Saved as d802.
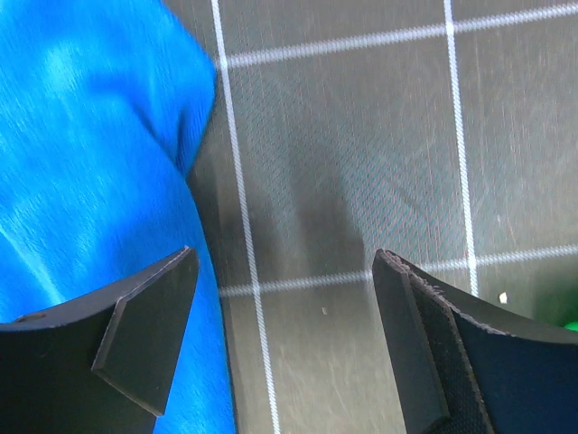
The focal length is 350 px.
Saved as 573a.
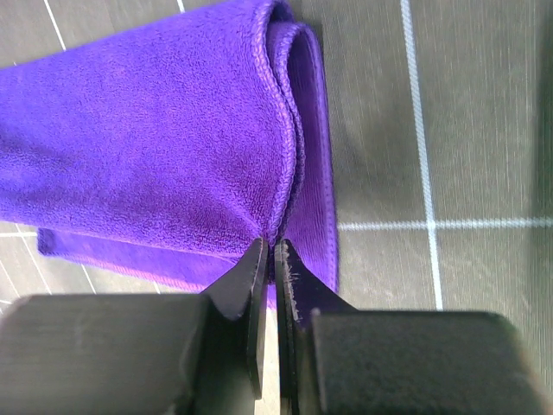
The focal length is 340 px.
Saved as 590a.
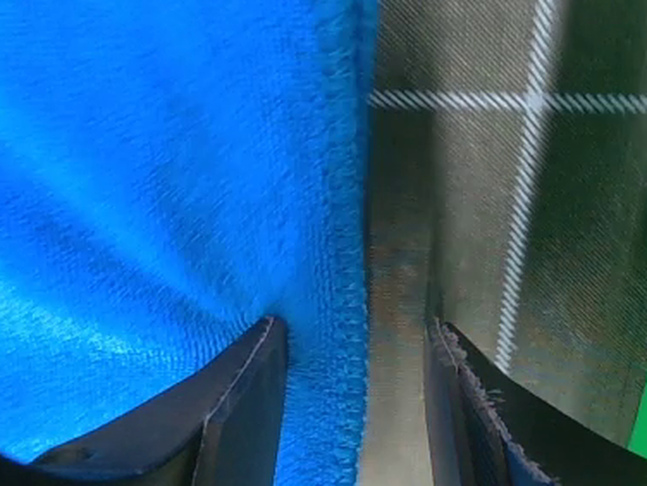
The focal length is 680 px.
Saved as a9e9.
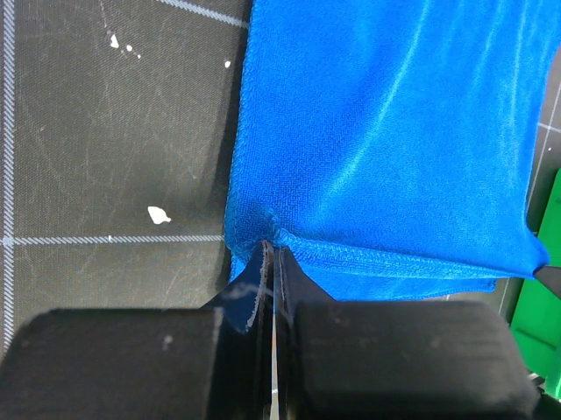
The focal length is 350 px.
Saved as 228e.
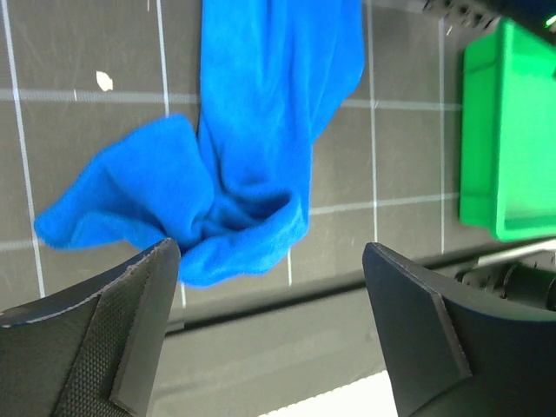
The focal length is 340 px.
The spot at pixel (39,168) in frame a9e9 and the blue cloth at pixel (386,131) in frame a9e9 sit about 185 mm from each other.
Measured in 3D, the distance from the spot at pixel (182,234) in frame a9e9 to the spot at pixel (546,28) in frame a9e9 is 345 mm.
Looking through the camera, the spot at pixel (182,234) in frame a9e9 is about 175 mm away.
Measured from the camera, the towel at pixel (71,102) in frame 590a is 135 mm away.
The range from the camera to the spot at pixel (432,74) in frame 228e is 398 mm.
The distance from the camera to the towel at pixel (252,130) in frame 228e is 297 mm.
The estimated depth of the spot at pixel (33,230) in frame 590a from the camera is 145 mm.
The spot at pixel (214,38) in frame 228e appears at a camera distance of 283 mm.
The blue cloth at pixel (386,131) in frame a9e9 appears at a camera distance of 217 mm.
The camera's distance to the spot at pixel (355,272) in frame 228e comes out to 373 mm.
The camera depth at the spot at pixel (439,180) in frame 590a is 138 mm.
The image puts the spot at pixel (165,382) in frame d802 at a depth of 115 mm.
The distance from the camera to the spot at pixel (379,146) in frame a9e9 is 216 mm.
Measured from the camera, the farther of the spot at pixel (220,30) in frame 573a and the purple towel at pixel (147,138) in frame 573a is the purple towel at pixel (147,138) in frame 573a.
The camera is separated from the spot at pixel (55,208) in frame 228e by 255 mm.
